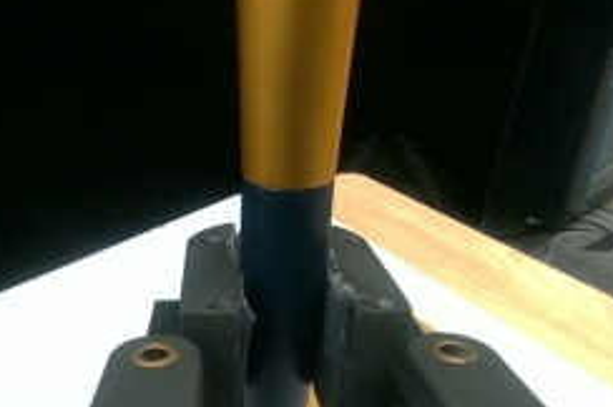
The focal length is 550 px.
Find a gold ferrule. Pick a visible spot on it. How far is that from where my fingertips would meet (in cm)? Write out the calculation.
Where the fingertips would meet: pixel (276, 320), depth ~ 11.2 cm
Gold ferrule: pixel (295, 18), depth ~ 6.7 cm
Ahead = object depth - fingertip depth = 6.7 - 11.2 = -4.5 cm
Right of the fingertips ~ -0.1 cm
Down from the fingertips ~ -4.0 cm
Distance = sqrt(ahead**2 + right**2 + down**2) = sqrt((-4.5)**2 + (-0.1)**2 + (-4.0)**2) = 6.0 cm
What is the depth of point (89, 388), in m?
0.368
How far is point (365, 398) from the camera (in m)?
0.082
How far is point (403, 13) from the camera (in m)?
1.180
